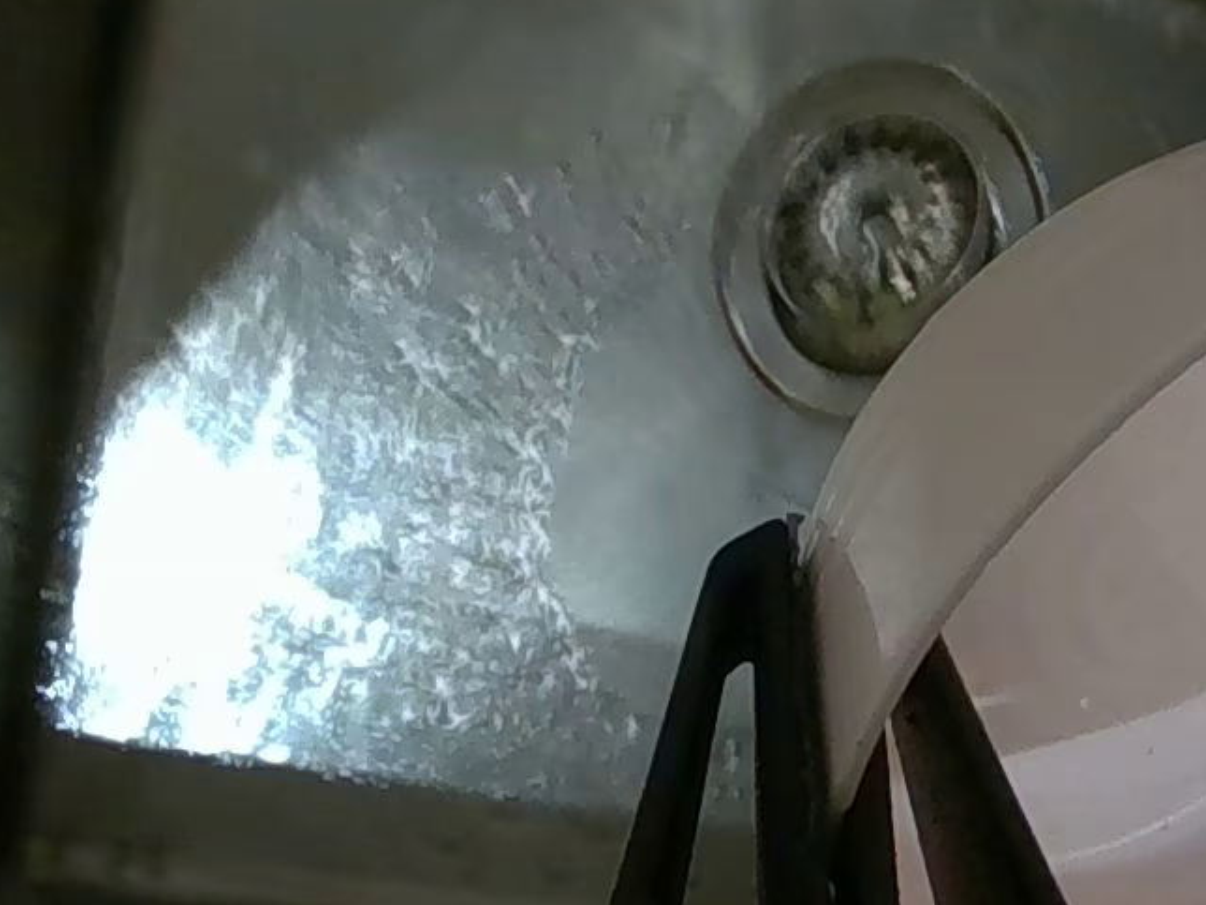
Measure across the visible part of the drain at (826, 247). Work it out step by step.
Actual span ≈ 11.8 cm
Edges: (738, 341), (977, 89)
Apparent span = √((977 - 738)² + (341 - 89)²) = 347 px
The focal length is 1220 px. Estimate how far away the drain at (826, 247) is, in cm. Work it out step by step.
Depth = focal length × actual span / apparent span = 1220 × 11.8 / 347 = 41.5 cm
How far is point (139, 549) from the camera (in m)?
0.39
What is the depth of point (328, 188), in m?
0.38
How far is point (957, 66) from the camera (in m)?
0.41
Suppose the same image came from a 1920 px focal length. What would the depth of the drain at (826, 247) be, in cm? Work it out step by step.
Depth = focal length × actual span / apparent span = 1920 × 11.8 / 347 = 65.3 cm
